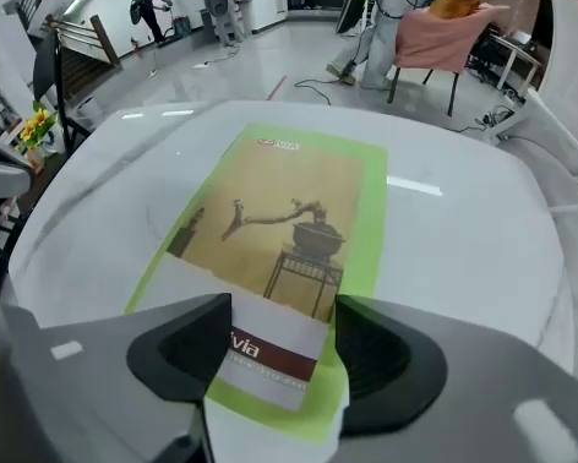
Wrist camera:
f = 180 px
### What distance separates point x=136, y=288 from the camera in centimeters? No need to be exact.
15 cm.

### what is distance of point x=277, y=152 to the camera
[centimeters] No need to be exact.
21 cm.

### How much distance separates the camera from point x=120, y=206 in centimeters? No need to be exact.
19 cm.

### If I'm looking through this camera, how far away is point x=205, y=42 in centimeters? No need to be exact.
222 cm.

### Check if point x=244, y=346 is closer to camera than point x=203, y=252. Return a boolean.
True

